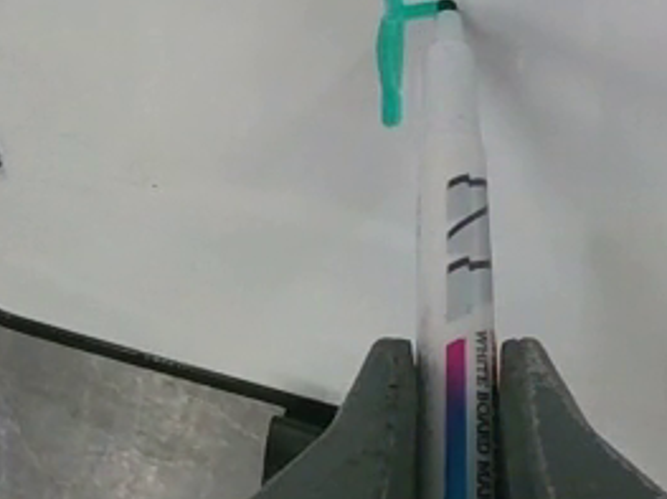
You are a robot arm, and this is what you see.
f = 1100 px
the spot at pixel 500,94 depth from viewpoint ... 18.9 cm
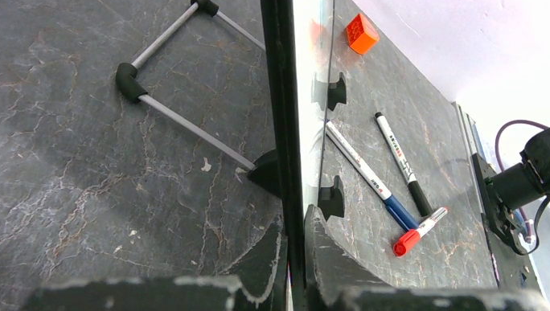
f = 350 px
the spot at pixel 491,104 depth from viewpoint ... 76.3 cm
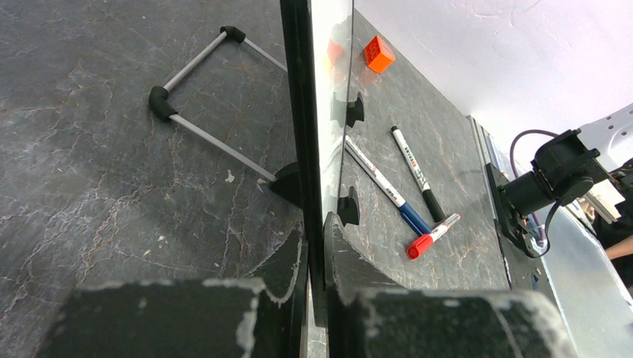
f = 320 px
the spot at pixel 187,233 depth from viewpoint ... 18.3 cm
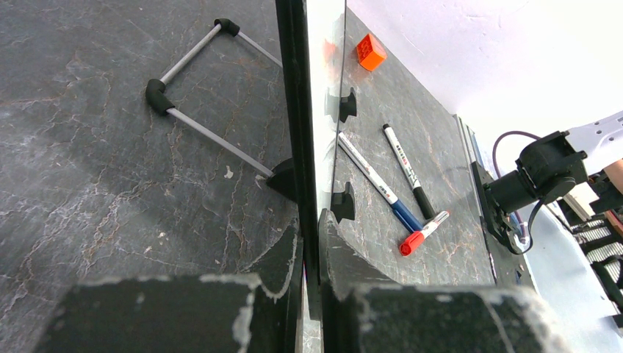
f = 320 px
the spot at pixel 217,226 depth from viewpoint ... 19.1 cm
